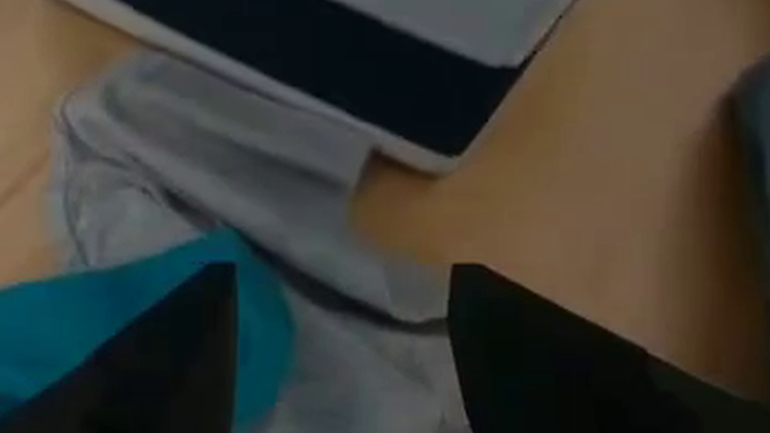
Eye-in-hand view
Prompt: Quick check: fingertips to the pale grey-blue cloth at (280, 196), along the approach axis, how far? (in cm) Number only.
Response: 13.8

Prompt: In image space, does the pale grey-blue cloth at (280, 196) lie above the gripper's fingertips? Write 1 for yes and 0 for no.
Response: 1

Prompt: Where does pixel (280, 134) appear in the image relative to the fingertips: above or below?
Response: above

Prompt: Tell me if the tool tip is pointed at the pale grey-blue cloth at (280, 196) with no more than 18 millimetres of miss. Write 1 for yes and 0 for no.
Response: 0

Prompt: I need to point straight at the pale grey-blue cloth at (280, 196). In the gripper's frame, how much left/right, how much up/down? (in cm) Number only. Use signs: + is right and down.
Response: [-1.0, 3.8]

